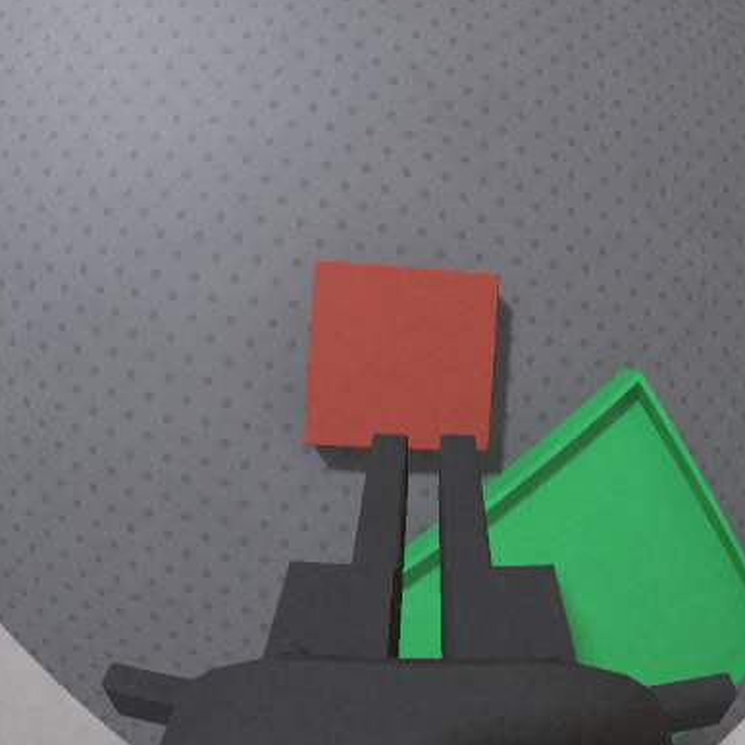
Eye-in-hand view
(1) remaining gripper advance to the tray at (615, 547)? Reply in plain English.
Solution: The approach-axis offset between the TCP and the tray at (615, 547) is 10.1 centimetres.
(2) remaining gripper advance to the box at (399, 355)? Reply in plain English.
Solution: The approach-axis offset between the TCP and the box at (399, 355) is 9.9 centimetres.
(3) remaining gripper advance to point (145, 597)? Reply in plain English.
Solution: The approach-axis offset between the TCP and point (145, 597) is 5.3 centimetres.
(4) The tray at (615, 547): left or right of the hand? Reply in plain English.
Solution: The tray at (615, 547) lies to the gripper's right.
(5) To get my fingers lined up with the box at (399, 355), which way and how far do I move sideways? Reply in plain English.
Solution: To line the gripper up with the box at (399, 355), it needs to move 1.1 centimetres left.
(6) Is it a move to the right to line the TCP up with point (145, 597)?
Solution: no
